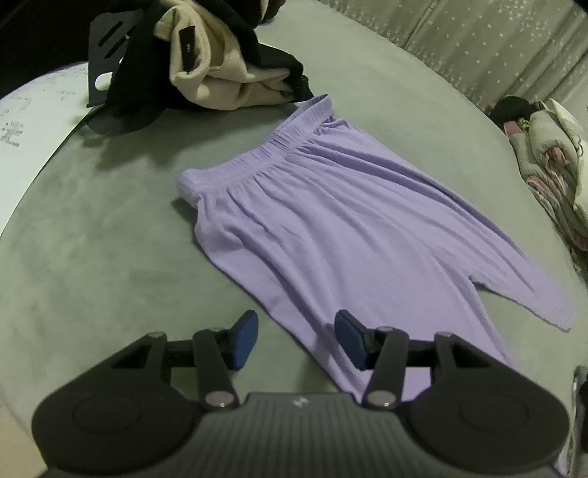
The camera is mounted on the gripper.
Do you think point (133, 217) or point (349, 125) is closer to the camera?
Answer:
Point (133, 217) is closest.
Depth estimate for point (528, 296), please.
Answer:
About 33.3 cm from the camera.
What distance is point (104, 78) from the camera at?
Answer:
Approximately 14.9 cm.
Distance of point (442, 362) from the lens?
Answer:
7.0 cm from the camera.
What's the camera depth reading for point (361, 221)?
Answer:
That's 23.3 cm.
